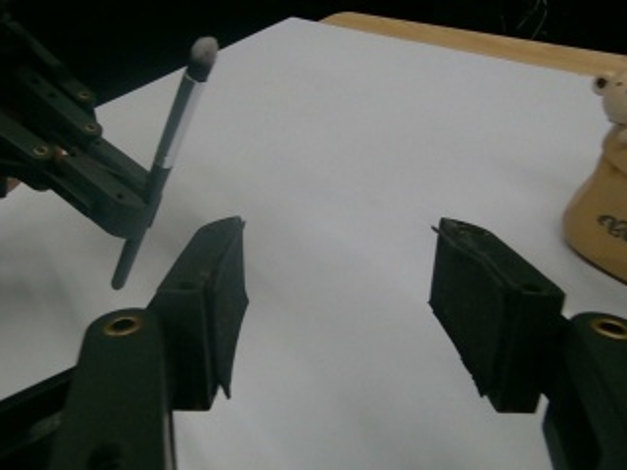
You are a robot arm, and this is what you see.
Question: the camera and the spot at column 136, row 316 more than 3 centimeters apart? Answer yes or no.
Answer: Yes

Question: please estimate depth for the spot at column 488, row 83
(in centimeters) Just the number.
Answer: 39.2

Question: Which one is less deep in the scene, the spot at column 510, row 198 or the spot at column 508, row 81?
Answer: spot at column 510, row 198

